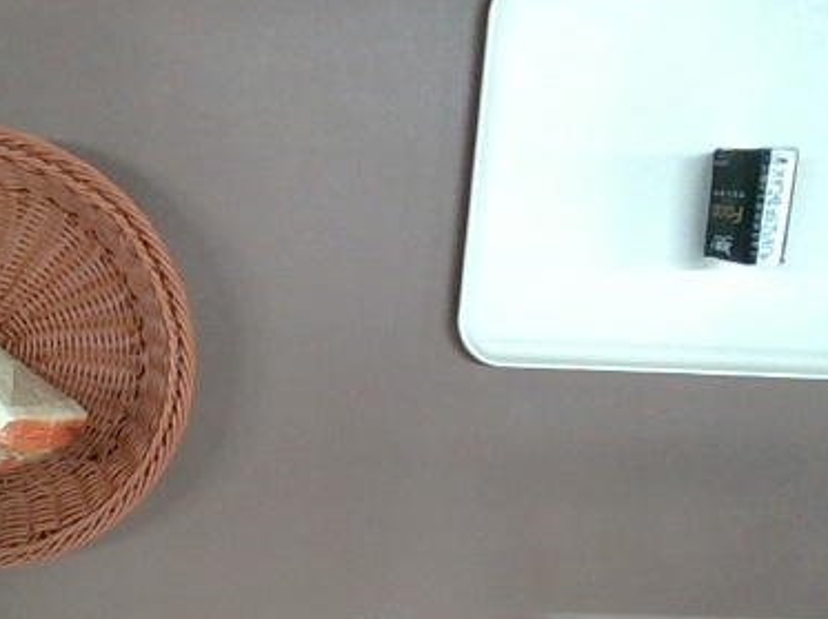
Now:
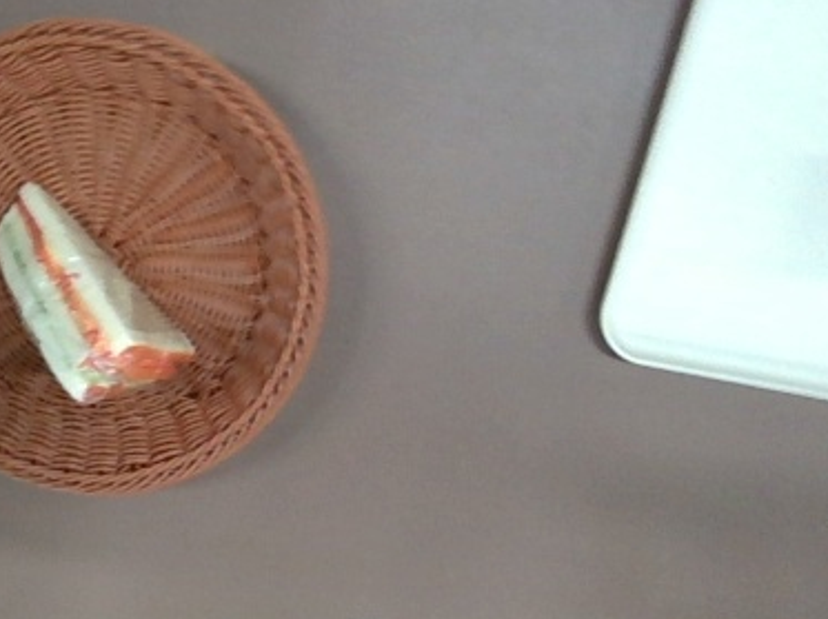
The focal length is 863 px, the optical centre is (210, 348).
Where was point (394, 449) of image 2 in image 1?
[293, 480]
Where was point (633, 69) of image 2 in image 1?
[446, 101]
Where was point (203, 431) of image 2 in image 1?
[104, 490]
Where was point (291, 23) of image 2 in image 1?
[129, 101]
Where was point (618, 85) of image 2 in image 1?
[435, 116]
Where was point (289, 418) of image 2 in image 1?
[190, 465]
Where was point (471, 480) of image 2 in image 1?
[370, 498]
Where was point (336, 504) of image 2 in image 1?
[248, 541]
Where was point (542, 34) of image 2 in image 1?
[358, 80]
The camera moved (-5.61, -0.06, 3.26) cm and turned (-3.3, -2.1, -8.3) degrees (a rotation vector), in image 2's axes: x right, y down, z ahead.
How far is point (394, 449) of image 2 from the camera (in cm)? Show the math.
Same point in image 1: (293, 480)
Lens distortion: small
Without the rotation = (293, 480) rotated by (3.3, 2.1, 8.3) degrees = (308, 443)
Parallax in x = 308 − 394 = -86 px
Pixels from centre = 308 − 210 = 98 px
Depth = (focal length × move right − pixels from centre × move ahead) / parallax = (863 × (-5.61) − 98 × 3.26) / (-86) = (-4841.43 − 319.48) / (-86) = -5160.91 / (-86) = 60.0 cm
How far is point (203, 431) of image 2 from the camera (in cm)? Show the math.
Same point in image 1: (104, 490)
Lens distortion: small
Without the rotation = (104, 490) rotated by (3.3, 2.1, 8.3) degrees = (121, 425)
Parallax in x = 121 − 203 = -82 px
Pixels from centre = 121 − 210 = -89 px
Depth = (focal length × move right − pixels from centre × move ahead) / parallax = (863 × (-5.61) − (-89) × 3.26) / (-82) = (-4841.43 − (-290.14)) / (-82) = -4551.29 / (-82) = 55.5 cm
